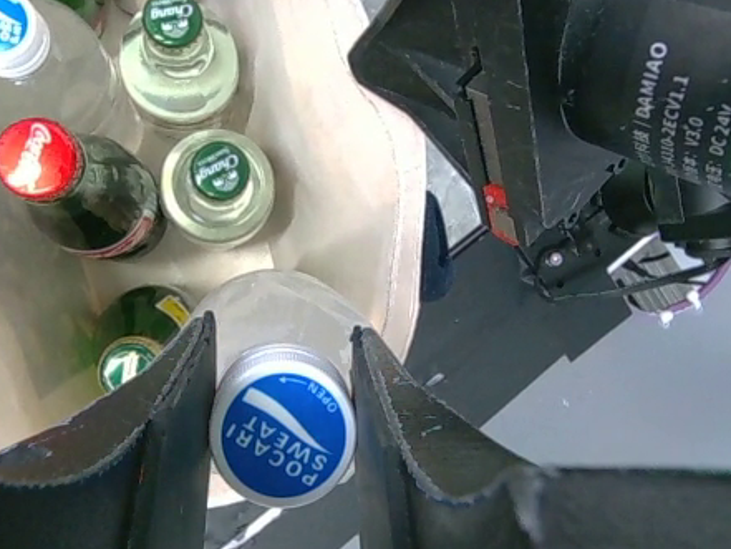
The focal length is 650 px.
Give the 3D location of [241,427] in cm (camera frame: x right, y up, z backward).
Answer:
(-2.4, -2.9, -12.2)

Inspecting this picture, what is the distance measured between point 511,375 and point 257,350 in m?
0.41

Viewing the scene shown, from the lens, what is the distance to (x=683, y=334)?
0.54 m

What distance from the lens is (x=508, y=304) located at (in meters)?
0.51

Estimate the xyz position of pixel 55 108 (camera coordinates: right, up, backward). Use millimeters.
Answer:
(-139, 75, -280)

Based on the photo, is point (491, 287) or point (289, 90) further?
point (491, 287)

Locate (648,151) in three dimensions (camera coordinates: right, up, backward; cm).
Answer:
(5.4, 2.3, -12.6)

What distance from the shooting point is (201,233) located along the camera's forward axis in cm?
33.2

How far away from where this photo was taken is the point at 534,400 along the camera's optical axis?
51.3cm

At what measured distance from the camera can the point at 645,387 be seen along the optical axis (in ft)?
1.76

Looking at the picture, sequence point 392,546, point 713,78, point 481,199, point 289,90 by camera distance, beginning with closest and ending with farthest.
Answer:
point 392,546 → point 713,78 → point 481,199 → point 289,90

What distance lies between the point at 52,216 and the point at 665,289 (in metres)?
0.46

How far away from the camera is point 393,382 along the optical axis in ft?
0.35

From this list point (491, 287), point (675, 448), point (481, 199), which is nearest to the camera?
point (481, 199)

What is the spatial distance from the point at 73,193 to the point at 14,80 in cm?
6.5

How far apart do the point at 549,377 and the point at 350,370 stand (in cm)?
40.5

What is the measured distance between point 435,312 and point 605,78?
0.37 m

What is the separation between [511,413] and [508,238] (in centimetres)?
37.0

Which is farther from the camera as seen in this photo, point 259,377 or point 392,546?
point 259,377

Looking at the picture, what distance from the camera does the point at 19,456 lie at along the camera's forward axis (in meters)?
0.07

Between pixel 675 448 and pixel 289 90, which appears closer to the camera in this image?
pixel 289 90

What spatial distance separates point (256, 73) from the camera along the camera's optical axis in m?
0.35

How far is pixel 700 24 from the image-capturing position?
108 mm
